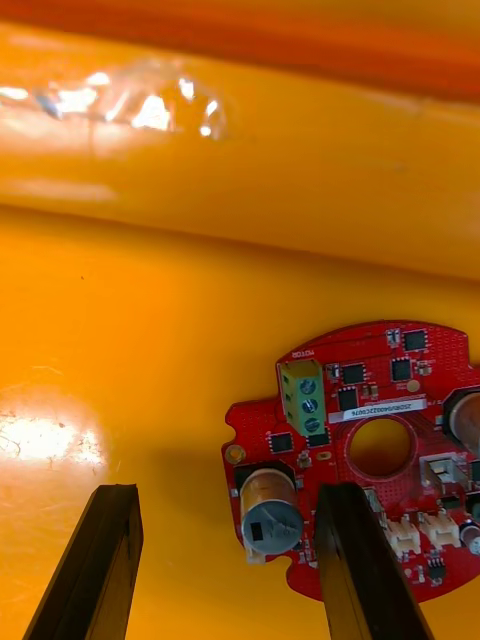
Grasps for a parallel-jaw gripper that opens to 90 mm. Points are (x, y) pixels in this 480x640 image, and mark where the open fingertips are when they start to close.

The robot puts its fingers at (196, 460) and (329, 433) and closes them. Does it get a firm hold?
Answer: No

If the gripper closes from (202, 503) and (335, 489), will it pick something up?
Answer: Yes

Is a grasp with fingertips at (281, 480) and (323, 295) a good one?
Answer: No

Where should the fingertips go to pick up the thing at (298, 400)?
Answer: [[243, 392], [359, 390]]

